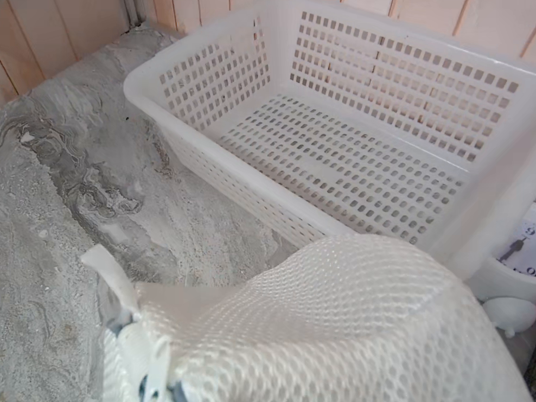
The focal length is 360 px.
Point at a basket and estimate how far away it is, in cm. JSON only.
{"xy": [348, 122], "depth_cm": 46.5}
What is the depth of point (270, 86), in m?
0.507
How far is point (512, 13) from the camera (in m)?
0.367
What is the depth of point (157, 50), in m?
0.629
